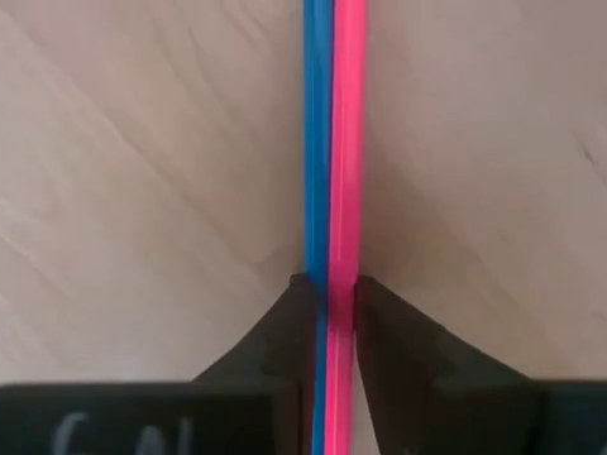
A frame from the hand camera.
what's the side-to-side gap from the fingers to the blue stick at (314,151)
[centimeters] left by 0.8 cm
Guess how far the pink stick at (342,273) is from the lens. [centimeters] roughly 9.5 cm
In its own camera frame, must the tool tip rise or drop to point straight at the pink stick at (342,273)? up
